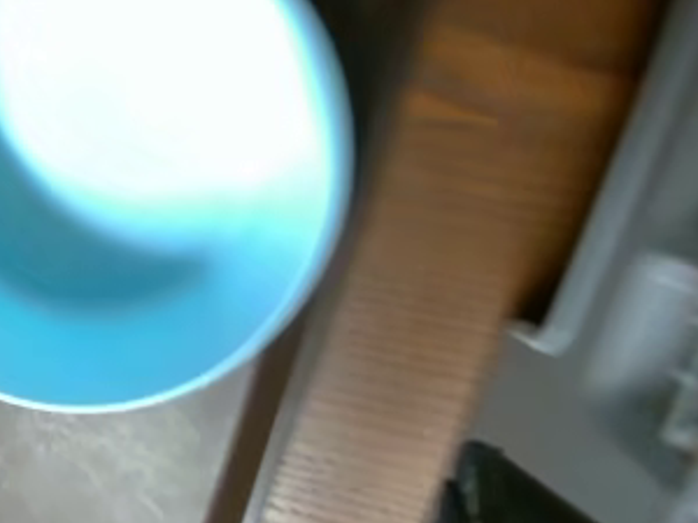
**How far into the scene is the point at <368, 24>, counting from the camera? (Unit: centimeters) Leave out the unit.**
21.5

**As seen in the photo, which lies farther from the camera: the point at <129, 38> or the point at <629, 61>?**
point at <629, 61>

**In this image, is the point at <392, 68> over 10 cm away from the camera? True or false?**
true

**What's the distance from my viewpoint to the point at <571, 331>? (Unit: centimeters) Leave out the unit.**
19.8

